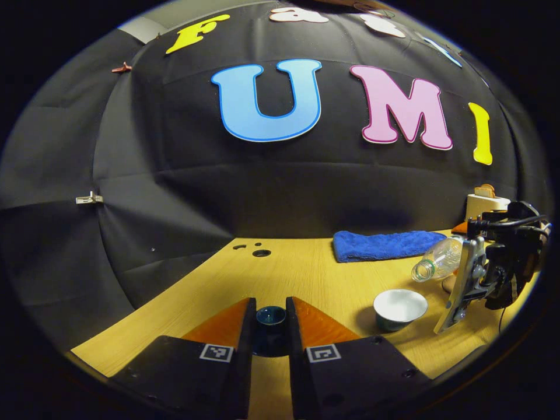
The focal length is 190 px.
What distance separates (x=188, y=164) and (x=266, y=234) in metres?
0.379

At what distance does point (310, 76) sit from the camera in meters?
0.389

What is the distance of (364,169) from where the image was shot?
1.546 feet

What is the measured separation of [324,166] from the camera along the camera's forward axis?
0.487 metres

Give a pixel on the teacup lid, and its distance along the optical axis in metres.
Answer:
[270,317], 0.118 metres

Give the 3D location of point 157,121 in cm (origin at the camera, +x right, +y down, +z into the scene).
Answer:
(-42.0, -35.8, 46.8)

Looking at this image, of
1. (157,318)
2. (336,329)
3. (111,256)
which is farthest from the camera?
(111,256)

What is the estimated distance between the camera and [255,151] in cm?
49.2

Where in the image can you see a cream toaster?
[483, 205]

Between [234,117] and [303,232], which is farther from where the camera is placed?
[303,232]

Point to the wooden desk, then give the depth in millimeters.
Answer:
[296,274], 393 millimeters

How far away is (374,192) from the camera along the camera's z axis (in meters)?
0.493

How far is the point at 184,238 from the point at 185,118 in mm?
487

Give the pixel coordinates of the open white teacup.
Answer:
(399, 307)

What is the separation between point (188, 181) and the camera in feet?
1.813

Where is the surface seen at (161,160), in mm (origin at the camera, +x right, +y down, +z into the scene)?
(-406, -197, 526)

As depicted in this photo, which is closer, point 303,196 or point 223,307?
point 223,307

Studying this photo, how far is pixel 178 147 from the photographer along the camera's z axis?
1.660 ft

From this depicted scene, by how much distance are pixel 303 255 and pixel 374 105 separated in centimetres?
52.9

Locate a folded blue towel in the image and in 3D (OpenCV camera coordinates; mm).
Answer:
[388,244], at (315, 112, 463)

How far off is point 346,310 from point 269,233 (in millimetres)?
420

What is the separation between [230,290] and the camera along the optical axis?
0.325 meters
